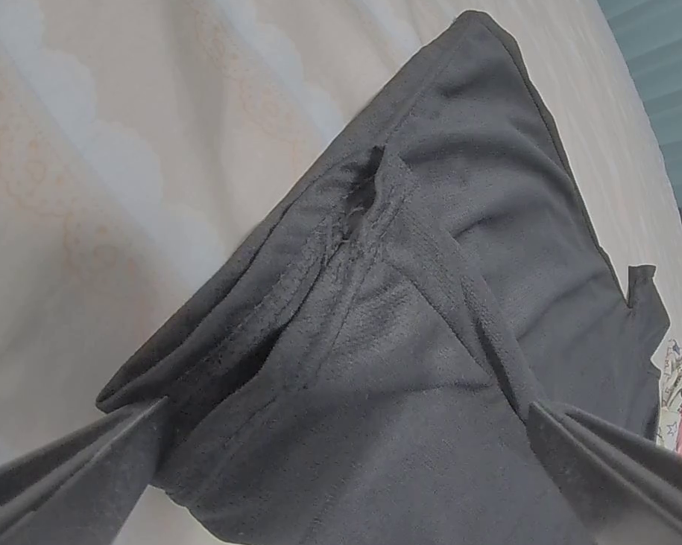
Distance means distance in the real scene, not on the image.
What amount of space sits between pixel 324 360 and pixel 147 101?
9.3cm

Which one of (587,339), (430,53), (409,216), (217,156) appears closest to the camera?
(217,156)

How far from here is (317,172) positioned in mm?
136

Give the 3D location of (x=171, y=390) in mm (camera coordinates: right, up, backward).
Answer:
(-44, -32, -97)

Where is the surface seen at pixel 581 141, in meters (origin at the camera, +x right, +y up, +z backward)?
(0.265, 0.138, -0.365)

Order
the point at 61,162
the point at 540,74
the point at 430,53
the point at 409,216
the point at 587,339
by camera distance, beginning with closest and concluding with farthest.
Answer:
the point at 61,162 → the point at 409,216 → the point at 430,53 → the point at 587,339 → the point at 540,74

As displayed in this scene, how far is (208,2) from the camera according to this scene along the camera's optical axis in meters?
0.11

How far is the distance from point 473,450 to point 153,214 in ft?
0.54

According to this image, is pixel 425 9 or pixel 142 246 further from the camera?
pixel 425 9

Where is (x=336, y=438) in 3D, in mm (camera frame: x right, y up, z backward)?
(-2, -55, -125)

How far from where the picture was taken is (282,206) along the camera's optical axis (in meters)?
0.13

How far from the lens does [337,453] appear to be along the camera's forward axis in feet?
0.41

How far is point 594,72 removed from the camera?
502mm

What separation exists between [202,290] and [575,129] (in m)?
0.42

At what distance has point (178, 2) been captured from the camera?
4.08 inches

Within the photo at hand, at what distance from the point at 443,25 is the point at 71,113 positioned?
219 millimetres

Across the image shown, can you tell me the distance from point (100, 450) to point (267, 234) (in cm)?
7.4

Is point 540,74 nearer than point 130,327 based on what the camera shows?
No

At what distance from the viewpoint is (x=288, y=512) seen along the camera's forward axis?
0.371 ft

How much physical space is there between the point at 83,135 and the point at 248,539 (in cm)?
12.5

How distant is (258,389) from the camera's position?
0.354 ft

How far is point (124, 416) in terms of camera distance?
79 mm

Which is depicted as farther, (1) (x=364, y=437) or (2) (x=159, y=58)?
(1) (x=364, y=437)
